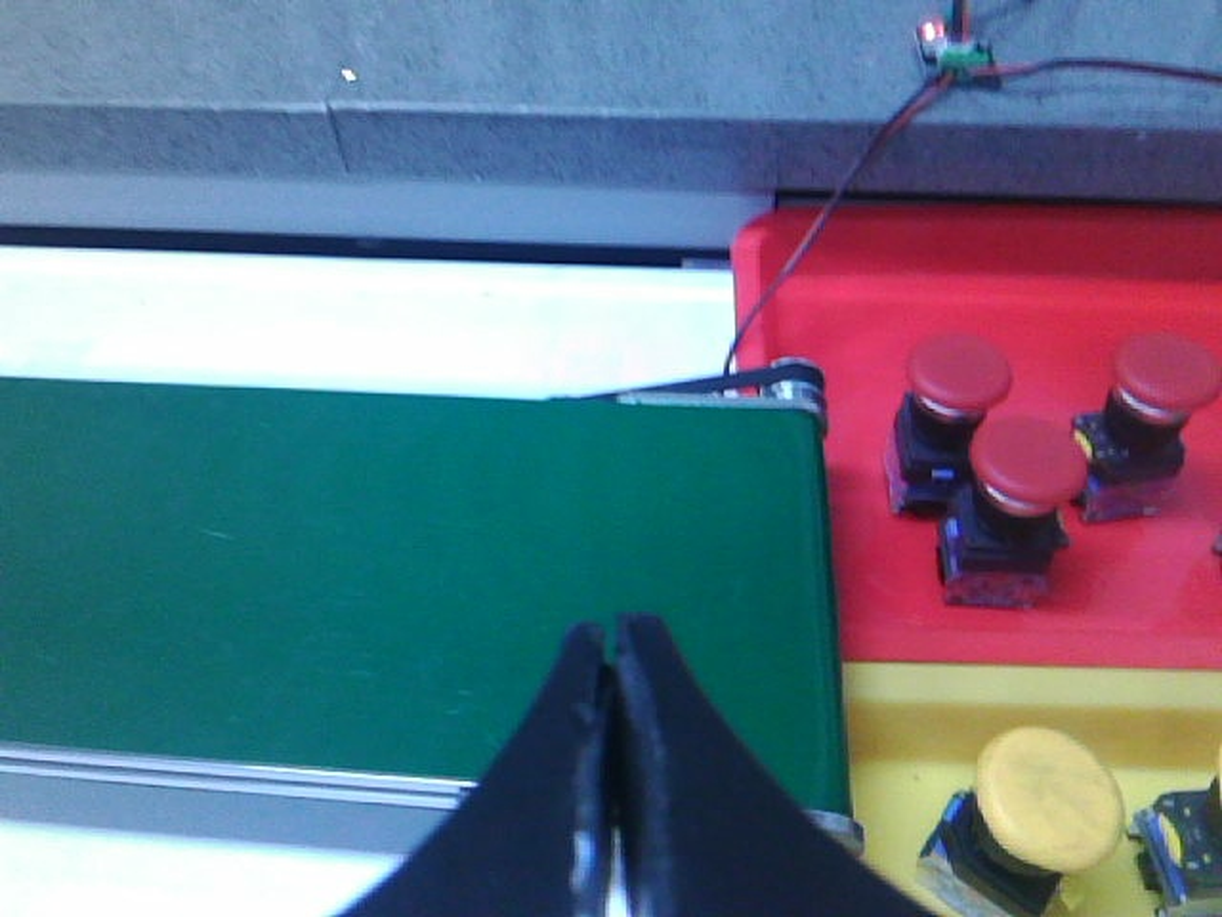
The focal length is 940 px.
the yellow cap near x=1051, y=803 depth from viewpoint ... 9.7 inches
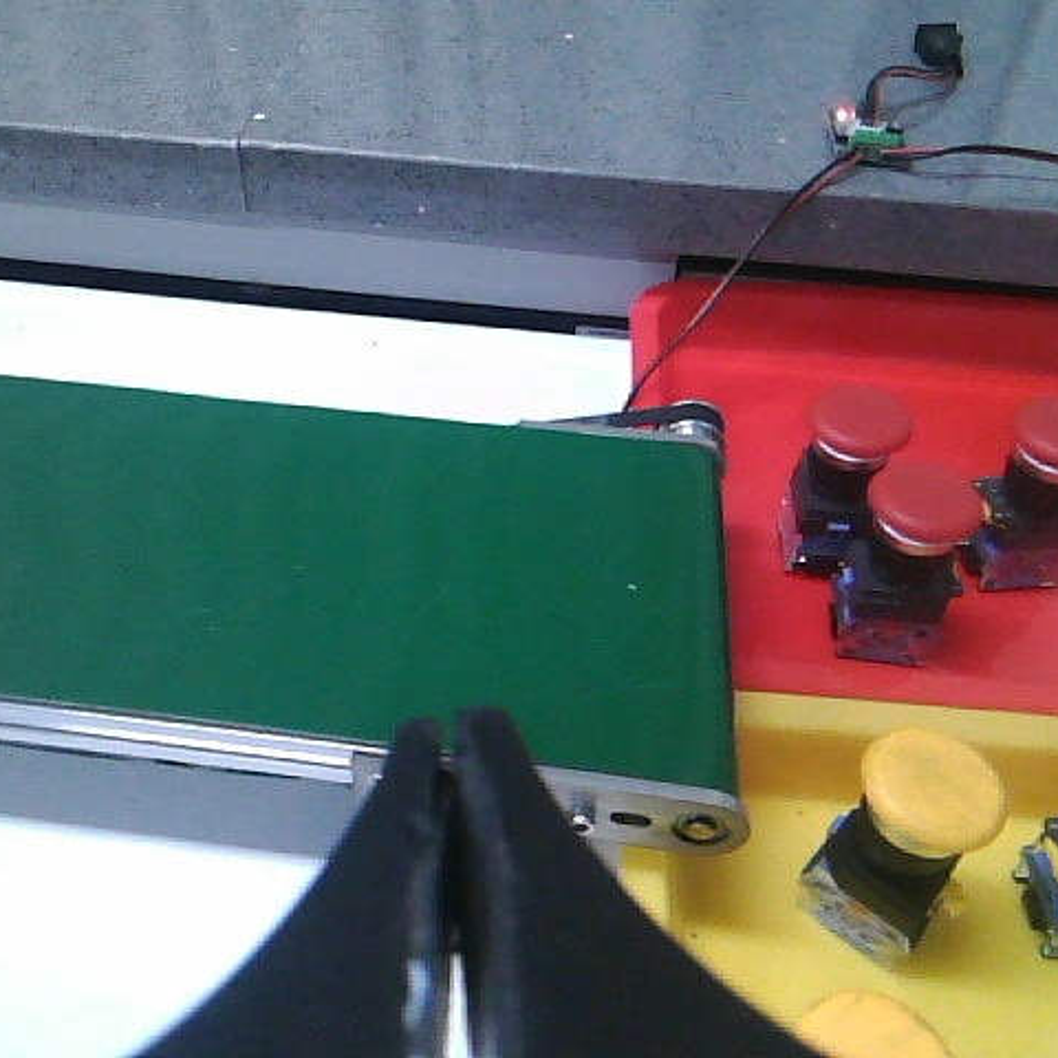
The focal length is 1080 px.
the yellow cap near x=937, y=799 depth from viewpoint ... 11.5 inches
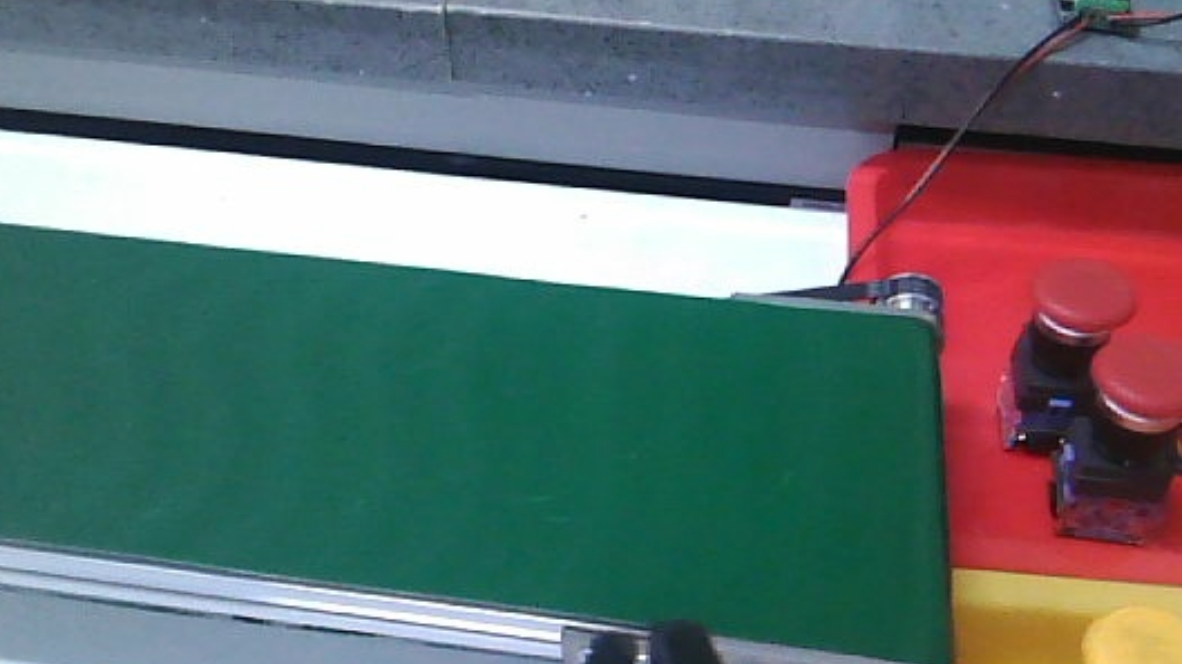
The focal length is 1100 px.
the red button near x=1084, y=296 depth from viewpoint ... 15.9 inches
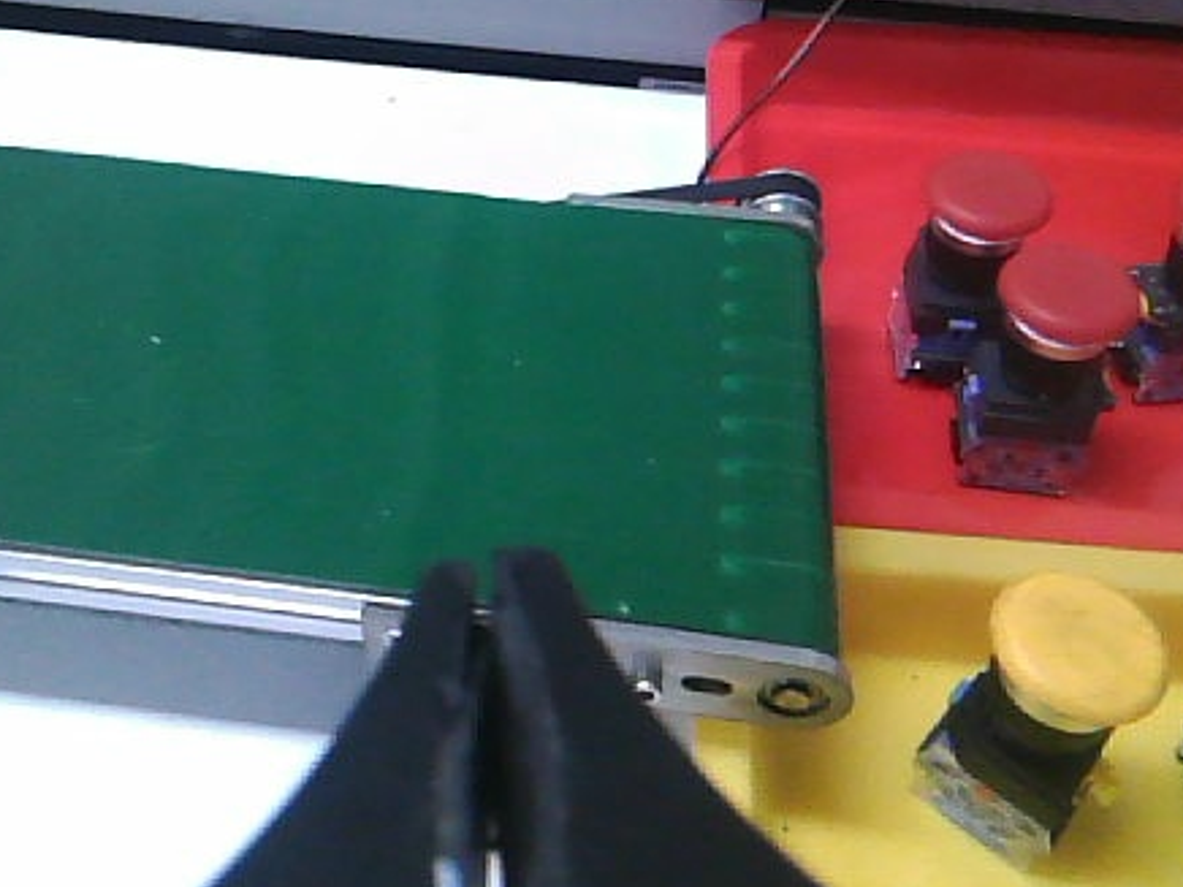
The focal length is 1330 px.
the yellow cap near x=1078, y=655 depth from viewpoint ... 11.5 inches
